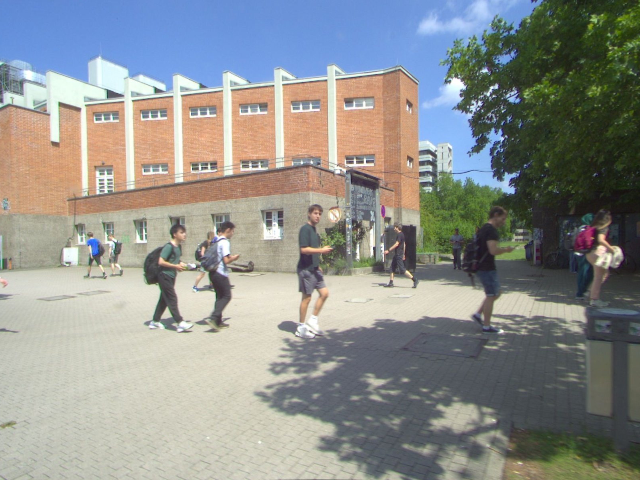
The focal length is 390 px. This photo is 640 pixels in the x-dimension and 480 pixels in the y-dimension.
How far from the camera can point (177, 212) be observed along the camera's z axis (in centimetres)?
1939

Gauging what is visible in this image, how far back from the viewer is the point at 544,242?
764 inches

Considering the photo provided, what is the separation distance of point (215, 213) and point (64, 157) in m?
13.3

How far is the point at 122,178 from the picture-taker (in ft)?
83.3

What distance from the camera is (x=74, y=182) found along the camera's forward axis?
82.0ft

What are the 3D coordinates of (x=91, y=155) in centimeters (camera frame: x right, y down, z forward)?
(-1495, -534, 2564)

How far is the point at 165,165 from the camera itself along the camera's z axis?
83.6ft

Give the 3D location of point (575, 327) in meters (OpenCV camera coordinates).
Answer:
(3.74, 1.23, 5.77)

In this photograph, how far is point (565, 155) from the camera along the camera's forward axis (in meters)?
14.0

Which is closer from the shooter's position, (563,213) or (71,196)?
(563,213)

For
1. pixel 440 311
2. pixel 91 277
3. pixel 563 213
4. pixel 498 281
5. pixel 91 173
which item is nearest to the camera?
pixel 498 281

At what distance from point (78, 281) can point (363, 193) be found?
1136 cm

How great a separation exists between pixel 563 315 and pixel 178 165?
76.0 ft

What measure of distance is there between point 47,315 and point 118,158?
20.0 m

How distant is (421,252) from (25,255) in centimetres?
2290

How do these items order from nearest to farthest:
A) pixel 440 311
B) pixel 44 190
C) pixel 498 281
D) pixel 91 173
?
pixel 498 281, pixel 440 311, pixel 44 190, pixel 91 173

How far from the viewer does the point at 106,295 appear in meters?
10.7

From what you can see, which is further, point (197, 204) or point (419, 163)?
point (419, 163)

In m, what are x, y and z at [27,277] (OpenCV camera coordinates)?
(-12.38, 1.51, 16.49)

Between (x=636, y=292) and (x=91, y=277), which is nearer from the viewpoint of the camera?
(x=636, y=292)

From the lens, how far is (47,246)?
23.5 meters

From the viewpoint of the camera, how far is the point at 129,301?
966 centimetres

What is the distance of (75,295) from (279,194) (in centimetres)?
808
